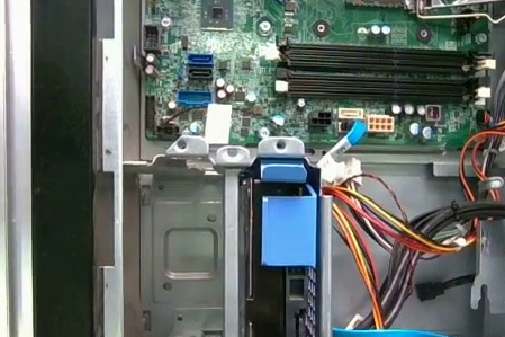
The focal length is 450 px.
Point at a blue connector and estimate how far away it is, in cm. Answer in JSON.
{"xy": [187, 96], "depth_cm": 29.3}
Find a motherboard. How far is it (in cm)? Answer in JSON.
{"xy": [281, 30], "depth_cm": 30.3}
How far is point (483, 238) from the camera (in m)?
0.280
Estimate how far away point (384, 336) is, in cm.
21.3
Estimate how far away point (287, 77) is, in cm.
29.6
